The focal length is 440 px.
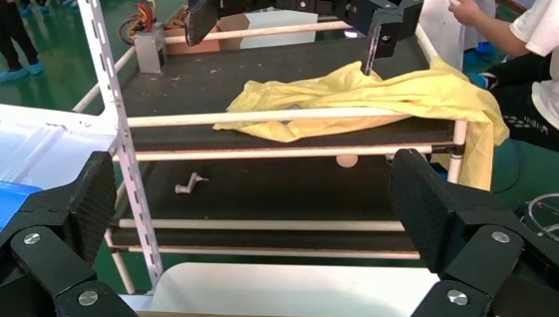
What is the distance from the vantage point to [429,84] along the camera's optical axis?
1.065 m

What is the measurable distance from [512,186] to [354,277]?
5.587ft

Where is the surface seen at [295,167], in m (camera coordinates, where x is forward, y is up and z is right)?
(1.638, -0.034, 0.054)

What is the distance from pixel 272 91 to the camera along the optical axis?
1.313m

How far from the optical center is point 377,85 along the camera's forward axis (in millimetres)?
1145

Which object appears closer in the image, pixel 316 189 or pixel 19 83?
pixel 316 189

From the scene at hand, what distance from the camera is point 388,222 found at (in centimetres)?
135.0

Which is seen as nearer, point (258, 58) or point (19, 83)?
point (258, 58)

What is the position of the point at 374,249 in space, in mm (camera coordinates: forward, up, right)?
(1306, -262, 268)

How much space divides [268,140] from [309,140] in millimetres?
107

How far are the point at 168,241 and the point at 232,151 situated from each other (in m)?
0.391

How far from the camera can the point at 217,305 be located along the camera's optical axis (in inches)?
29.15

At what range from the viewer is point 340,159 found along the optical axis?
1639mm

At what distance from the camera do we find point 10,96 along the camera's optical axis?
3.401m

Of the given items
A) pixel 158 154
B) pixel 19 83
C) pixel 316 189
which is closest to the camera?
pixel 158 154

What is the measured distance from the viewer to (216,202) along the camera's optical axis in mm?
1493

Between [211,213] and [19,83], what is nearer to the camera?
[211,213]

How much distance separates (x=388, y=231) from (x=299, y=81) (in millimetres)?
532

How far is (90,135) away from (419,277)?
1.936 feet

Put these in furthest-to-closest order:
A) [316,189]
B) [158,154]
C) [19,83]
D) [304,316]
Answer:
[19,83] > [316,189] > [158,154] > [304,316]

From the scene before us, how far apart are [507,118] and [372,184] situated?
52.3 centimetres

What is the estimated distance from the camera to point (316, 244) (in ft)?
4.306

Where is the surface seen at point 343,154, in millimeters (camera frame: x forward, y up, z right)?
(1154, 13, 161)
